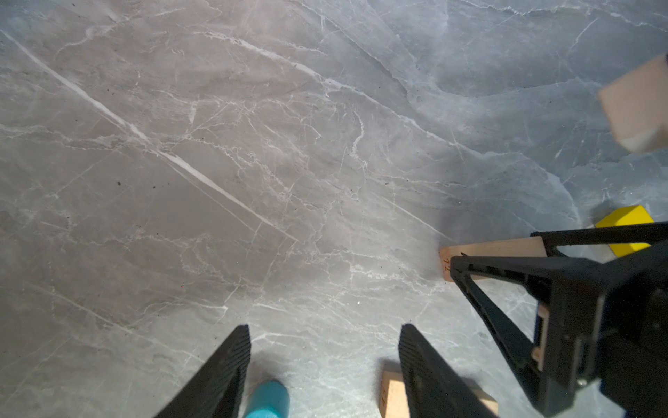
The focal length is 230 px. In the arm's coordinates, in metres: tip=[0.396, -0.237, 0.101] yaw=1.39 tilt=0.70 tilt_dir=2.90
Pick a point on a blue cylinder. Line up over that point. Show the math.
Blue cylinder: pixel (267, 397)
Where the gripper would land: (317, 305)
Gap right in the image ≈ -0.033 m
Gap up in the image ≈ -0.049 m
Image right, in the arm's axes = (cos(yaw), sin(yaw)) = (cos(1.39), sin(1.39)) = (0.180, 0.984)
Image up, in the arm's axes = (-sin(yaw), cos(yaw)) = (-0.984, 0.180)
Move = gap right × image right + gap up × image up = -0.033 × (0.180, 0.984) + (-0.049) × (-0.984, 0.180) = (0.042, -0.041) m
Target = tip + move = (0.396, -0.237) + (0.042, -0.041) = (0.438, -0.278) m
Length of the move = √(0.042² + (-0.041)²) = 0.059 m
Lined up to begin with (within 0.02 m)? 0.059 ≥ 0.02, so no
